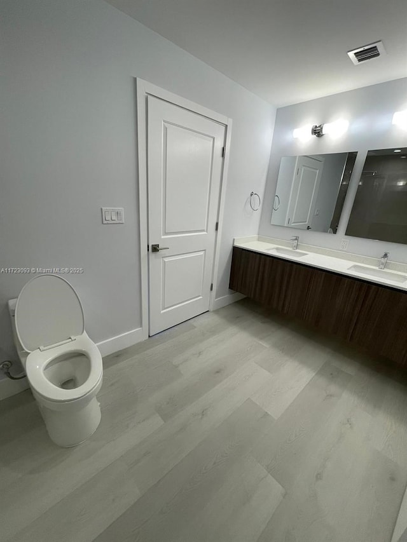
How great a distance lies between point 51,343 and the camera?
131 cm

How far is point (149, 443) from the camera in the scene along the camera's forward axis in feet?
3.93

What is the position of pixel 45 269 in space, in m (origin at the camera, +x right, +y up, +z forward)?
(-1.01, 0.01, 1.36)

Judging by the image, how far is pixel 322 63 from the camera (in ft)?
5.15

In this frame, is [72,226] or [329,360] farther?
[329,360]

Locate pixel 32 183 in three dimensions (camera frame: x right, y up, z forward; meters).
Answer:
(-0.97, 0.49, 1.21)

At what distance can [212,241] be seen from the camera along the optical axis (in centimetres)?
228

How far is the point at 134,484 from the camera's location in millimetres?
1025

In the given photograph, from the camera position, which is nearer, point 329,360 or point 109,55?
point 109,55

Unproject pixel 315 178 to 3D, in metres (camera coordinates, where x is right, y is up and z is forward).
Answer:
(1.20, 1.00, 2.29)

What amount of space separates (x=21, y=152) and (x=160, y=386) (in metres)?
1.66

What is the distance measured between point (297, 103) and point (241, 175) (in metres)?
0.94

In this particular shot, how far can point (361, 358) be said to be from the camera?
1.96 metres

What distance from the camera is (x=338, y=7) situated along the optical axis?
1123mm

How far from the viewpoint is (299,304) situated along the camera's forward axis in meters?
2.05

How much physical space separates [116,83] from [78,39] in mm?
239

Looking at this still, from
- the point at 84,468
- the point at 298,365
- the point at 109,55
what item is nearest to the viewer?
the point at 84,468

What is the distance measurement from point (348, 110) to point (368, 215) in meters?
0.99

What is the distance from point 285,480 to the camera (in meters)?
1.08

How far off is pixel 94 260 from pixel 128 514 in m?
1.37

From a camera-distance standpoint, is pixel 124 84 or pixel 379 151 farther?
pixel 379 151

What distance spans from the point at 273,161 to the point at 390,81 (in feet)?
3.58

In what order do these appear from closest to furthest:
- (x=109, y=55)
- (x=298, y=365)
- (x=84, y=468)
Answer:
(x=84, y=468)
(x=109, y=55)
(x=298, y=365)
